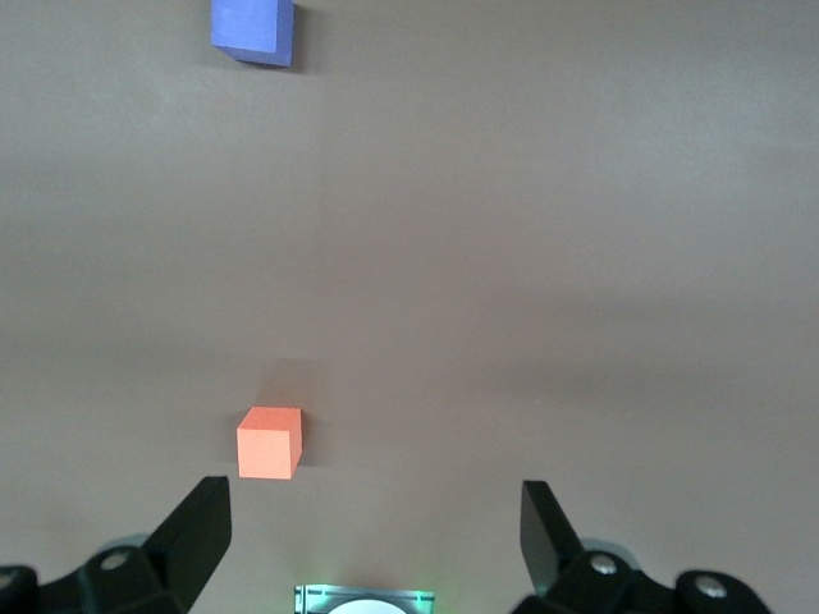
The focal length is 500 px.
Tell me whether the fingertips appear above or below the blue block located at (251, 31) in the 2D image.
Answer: Below.
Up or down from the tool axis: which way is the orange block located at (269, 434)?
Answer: Down.
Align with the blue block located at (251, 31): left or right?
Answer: Left.
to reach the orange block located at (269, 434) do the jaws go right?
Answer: No.
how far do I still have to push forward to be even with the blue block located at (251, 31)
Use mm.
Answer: About 321 millimeters.
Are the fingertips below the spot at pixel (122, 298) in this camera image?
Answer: Yes.
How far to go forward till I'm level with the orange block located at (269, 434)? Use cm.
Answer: About 38.5 centimeters.
